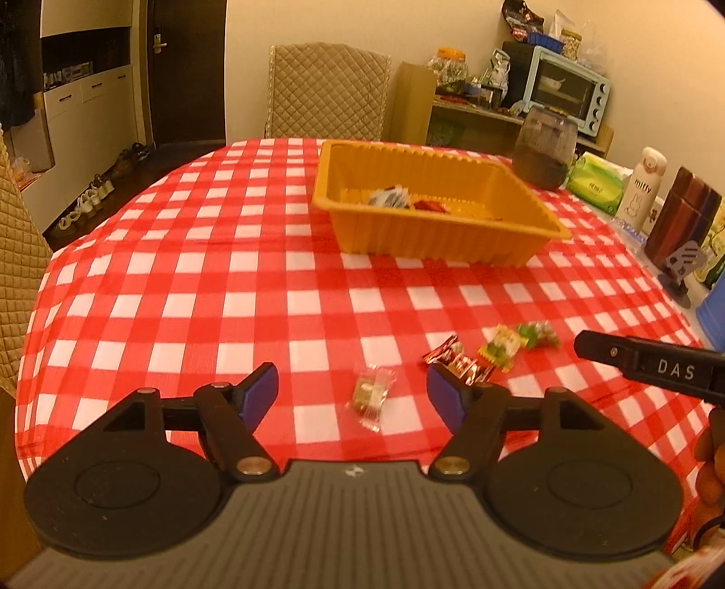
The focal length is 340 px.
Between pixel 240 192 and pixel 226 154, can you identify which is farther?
pixel 226 154

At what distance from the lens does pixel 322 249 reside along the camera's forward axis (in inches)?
13.54

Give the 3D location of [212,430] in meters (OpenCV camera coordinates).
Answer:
(-0.034, 0.035, 0.072)

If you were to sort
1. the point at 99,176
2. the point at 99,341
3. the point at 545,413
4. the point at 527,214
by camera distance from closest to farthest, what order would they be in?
the point at 545,413 → the point at 99,341 → the point at 527,214 → the point at 99,176

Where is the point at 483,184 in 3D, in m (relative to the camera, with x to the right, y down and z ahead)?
(0.194, -0.153, 0.465)

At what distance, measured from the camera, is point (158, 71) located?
7.188 feet

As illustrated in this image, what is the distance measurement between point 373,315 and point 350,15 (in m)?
1.342

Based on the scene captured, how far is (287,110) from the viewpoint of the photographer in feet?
3.497

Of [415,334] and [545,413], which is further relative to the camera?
[415,334]

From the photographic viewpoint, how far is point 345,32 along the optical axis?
1083mm

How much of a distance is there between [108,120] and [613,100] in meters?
3.210

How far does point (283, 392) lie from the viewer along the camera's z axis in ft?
0.724

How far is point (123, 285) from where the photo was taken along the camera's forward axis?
273mm

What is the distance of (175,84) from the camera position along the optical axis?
230.5 centimetres

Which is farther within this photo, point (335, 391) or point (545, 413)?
point (335, 391)

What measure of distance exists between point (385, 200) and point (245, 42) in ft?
4.019

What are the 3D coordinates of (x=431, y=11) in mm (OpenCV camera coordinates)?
(327, -1152, 1038)

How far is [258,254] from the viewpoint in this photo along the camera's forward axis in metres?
0.328

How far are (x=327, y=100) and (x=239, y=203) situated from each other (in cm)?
86.6

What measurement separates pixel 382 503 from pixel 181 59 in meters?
3.274

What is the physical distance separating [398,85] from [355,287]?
4.105ft

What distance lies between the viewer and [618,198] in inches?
21.90

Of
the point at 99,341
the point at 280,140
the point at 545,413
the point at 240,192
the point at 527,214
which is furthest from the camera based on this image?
the point at 280,140
